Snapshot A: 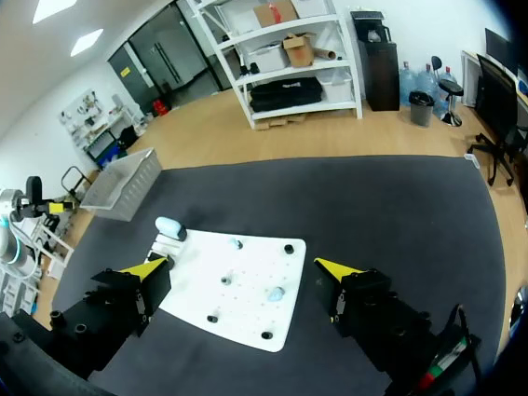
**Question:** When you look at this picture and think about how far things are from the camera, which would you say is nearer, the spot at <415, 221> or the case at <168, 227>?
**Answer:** the spot at <415, 221>

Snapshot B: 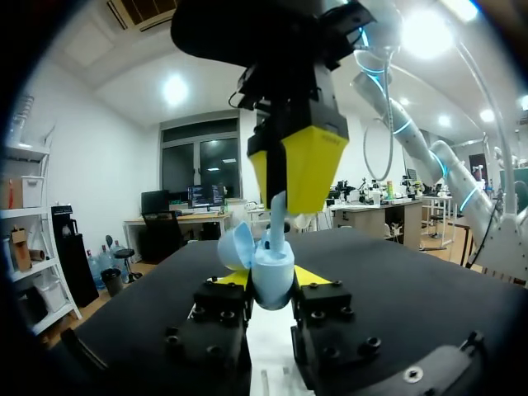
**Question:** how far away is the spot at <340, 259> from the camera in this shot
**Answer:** 37 cm

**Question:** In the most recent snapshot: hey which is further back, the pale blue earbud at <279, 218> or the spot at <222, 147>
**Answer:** the spot at <222, 147>

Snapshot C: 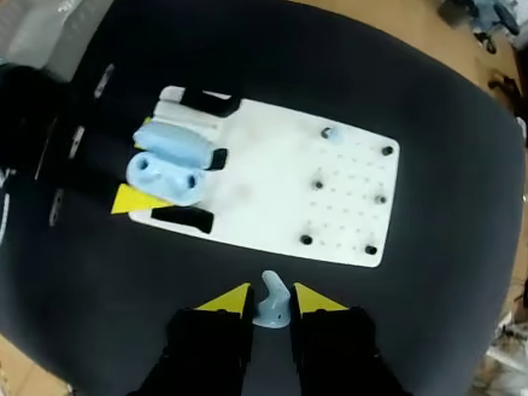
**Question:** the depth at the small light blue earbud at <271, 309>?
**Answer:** 10 cm

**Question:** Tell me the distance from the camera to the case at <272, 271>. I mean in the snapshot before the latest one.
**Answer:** 9 cm

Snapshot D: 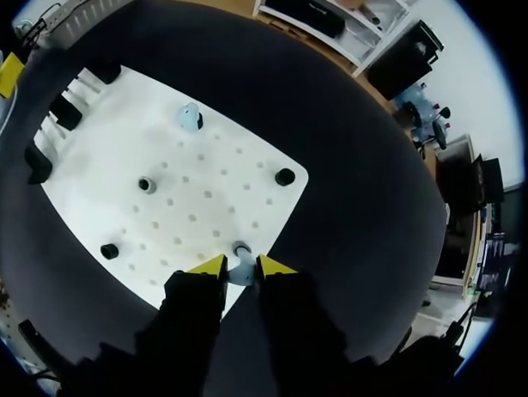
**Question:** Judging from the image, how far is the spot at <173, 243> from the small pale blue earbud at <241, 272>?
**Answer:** 6 cm

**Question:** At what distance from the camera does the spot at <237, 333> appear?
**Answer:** 12 cm

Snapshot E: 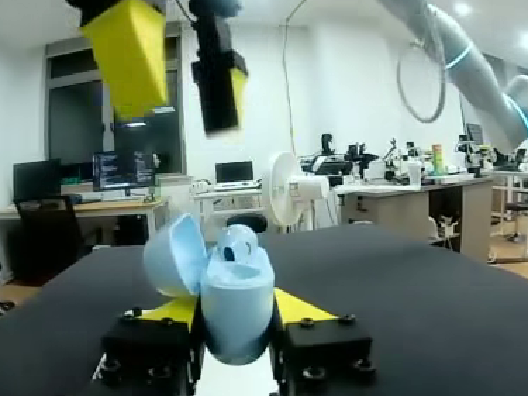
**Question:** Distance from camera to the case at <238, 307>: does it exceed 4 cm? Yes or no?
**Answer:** yes

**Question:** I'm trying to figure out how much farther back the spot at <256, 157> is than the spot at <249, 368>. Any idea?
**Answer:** 257 cm

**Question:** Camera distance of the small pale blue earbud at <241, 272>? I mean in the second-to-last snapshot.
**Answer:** 10 cm

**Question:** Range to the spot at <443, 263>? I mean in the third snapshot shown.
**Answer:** 29 cm

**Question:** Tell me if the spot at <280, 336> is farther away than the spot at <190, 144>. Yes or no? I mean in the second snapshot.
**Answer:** no

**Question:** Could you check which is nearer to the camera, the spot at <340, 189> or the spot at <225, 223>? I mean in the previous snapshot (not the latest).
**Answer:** the spot at <225, 223>

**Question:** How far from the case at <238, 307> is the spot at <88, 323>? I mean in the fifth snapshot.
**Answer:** 29 cm

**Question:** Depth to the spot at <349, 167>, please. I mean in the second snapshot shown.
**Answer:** 267 cm

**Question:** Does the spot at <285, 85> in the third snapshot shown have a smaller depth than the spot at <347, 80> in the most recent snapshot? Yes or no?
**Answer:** yes

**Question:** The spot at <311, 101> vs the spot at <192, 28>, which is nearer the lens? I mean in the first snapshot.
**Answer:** the spot at <311, 101>

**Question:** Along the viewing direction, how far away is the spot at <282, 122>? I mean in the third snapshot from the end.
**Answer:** 28 cm

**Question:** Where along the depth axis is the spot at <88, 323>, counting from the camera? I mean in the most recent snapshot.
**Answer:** 27 cm

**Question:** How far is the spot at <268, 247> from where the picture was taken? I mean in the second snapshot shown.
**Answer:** 10 cm

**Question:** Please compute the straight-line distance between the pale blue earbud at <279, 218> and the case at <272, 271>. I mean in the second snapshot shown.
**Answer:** 3 cm

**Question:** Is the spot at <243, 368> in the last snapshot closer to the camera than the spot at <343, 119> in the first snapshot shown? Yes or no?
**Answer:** yes

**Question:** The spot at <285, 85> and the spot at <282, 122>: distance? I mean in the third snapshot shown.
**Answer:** 5 cm

